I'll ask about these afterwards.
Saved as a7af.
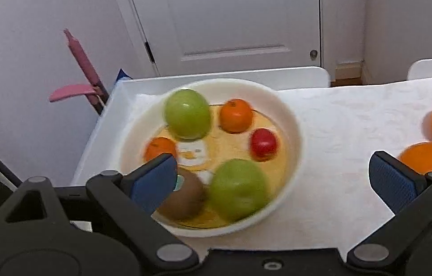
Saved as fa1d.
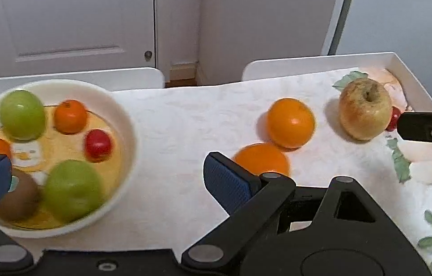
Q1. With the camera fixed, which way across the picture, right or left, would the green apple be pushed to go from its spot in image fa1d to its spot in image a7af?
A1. Right

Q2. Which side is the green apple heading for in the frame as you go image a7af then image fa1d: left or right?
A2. Left

